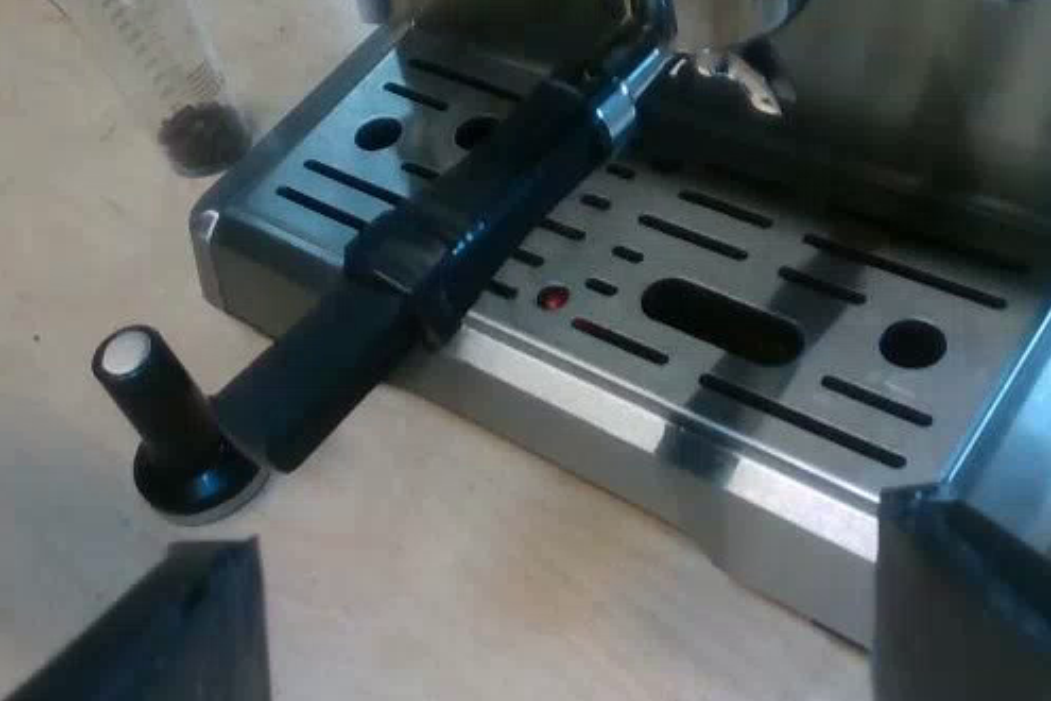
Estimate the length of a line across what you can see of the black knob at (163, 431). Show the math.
Physical span: about 7.5 cm
Opposite edges: (100, 347), (224, 511)
Apparent span = sqrt((224 - 100)^2 + (511 - 347)^2) = 206 px
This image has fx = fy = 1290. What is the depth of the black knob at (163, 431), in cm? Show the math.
Depth = focal length * physical span / apparent span = 1290 * 7.5 / 206 = 47.0 cm
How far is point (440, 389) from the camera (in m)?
0.46
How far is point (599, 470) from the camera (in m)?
0.42
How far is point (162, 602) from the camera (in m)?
0.10
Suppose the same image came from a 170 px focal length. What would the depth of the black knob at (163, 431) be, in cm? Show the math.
Depth = focal length * physical span / apparent span = 170 * 7.5 / 206 = 6.2 cm
